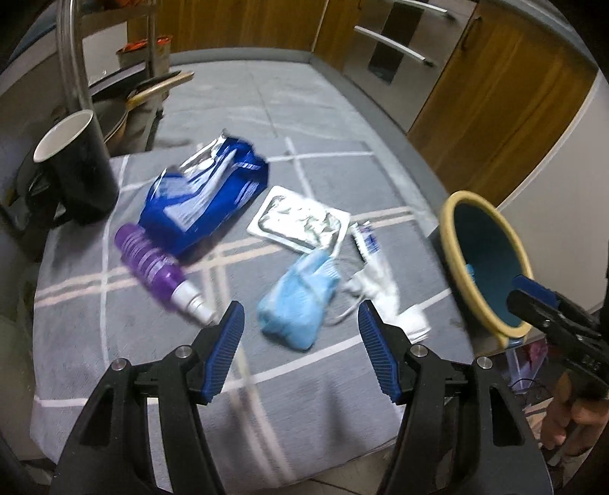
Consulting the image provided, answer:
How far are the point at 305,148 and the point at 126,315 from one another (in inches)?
12.38

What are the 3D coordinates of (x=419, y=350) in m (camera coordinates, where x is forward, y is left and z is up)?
(0.072, -0.043, -0.037)

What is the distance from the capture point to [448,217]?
271 mm

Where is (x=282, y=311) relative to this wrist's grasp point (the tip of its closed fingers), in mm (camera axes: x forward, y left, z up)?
(43, 14, -12)

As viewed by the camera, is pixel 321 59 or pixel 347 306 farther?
pixel 321 59

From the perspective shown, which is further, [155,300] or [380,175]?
[380,175]

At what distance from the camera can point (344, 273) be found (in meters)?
0.237

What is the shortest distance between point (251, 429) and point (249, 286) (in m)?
0.130

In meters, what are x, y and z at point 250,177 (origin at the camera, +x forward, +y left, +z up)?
(0.257, 0.059, 0.083)

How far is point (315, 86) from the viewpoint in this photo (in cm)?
103.3

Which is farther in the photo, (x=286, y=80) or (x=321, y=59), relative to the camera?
(x=321, y=59)

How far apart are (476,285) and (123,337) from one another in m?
0.607

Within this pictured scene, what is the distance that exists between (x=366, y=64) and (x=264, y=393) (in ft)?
3.855

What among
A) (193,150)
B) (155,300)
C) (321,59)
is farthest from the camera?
(321,59)

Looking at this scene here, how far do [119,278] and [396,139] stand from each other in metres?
0.919

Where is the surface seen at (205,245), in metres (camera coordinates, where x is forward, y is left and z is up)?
(0.220, 0.096, 0.004)

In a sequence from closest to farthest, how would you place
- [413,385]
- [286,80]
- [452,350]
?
[413,385] → [452,350] → [286,80]

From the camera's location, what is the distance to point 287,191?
26.8 cm

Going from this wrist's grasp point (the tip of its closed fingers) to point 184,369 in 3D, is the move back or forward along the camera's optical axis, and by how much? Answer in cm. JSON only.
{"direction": "back", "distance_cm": 6.6}

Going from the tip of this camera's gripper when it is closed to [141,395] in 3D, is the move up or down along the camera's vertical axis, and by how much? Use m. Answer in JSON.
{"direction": "down", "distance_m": 0.018}

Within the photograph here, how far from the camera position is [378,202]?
300 mm

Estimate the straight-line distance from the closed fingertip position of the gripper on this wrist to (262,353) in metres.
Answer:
0.080

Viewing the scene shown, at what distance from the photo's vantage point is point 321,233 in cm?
24.6

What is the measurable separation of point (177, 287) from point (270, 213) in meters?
0.126

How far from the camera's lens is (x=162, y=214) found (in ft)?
0.598

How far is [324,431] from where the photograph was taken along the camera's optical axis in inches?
6.01

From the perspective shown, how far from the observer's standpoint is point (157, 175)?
0.247 meters
